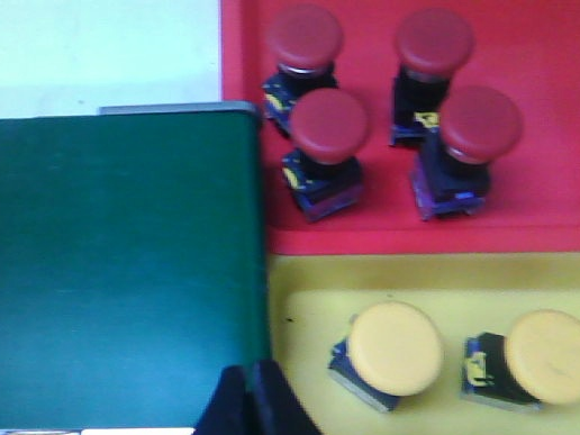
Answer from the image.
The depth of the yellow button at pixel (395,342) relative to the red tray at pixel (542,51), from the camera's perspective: closer.
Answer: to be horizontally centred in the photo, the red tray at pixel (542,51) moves left.
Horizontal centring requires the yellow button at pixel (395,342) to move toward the left.
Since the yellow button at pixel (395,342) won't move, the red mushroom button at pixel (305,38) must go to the right in the image to meet it.
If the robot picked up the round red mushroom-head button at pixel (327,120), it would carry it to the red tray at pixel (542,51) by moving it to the right in the frame.
